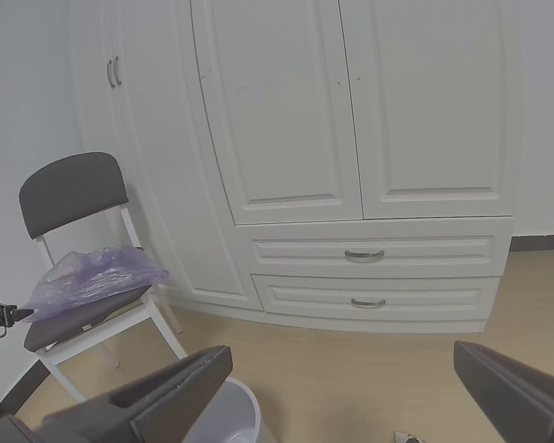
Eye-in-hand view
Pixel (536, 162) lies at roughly 67.1 cm from the camera.
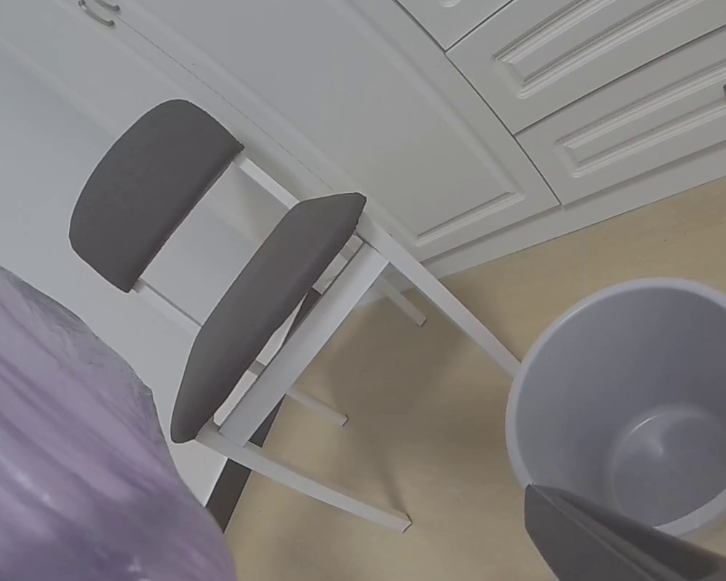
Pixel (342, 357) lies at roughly 115.6 cm from the camera.
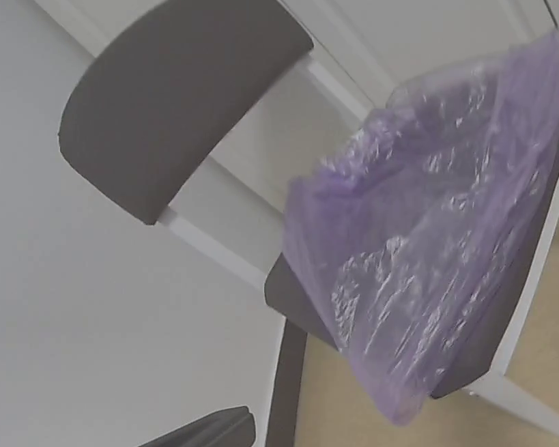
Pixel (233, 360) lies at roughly 92.0 cm from the camera.
